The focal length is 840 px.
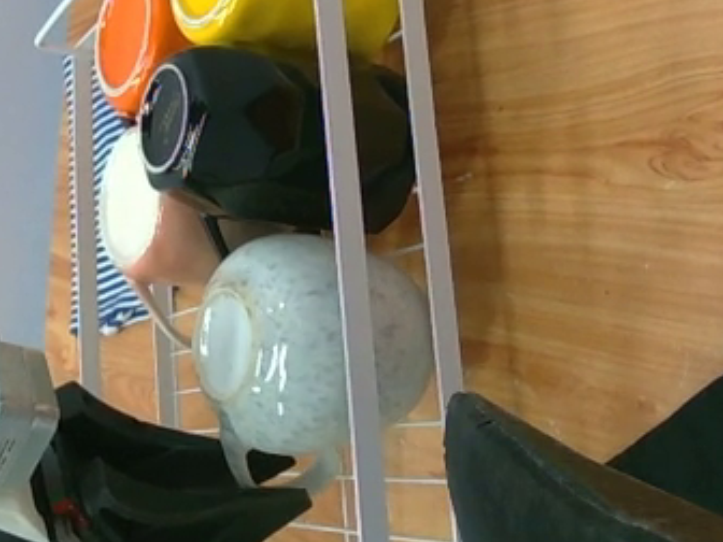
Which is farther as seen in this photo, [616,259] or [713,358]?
[616,259]

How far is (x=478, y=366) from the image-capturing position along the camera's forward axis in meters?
0.420

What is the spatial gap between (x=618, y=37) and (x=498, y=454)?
293 millimetres

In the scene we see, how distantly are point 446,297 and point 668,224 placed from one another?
3.58 inches

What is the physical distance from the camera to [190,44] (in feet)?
1.403

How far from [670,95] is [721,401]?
12.6 centimetres

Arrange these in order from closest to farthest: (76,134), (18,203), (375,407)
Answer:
(375,407), (76,134), (18,203)

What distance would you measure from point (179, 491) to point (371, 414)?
0.286 ft

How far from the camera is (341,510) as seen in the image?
48.6cm

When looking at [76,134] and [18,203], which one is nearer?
[76,134]

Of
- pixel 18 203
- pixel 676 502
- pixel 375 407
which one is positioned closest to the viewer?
pixel 676 502

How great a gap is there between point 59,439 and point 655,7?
0.299m

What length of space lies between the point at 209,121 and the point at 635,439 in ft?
0.704

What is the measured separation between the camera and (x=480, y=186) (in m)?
0.427

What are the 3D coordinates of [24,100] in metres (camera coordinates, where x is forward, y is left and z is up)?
(0.883, 0.370, 0.189)

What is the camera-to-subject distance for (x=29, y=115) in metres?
0.888

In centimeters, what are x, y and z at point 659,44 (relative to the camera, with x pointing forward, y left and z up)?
(36.2, -11.8, 9.1)

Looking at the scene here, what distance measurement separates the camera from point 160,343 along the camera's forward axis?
561mm

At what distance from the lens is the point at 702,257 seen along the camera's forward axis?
0.343 m

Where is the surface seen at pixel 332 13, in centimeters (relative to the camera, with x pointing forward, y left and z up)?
(35.7, 1.3, 10.8)

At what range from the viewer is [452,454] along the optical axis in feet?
0.484

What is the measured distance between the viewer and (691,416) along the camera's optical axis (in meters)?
0.313

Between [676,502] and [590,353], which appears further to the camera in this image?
[590,353]
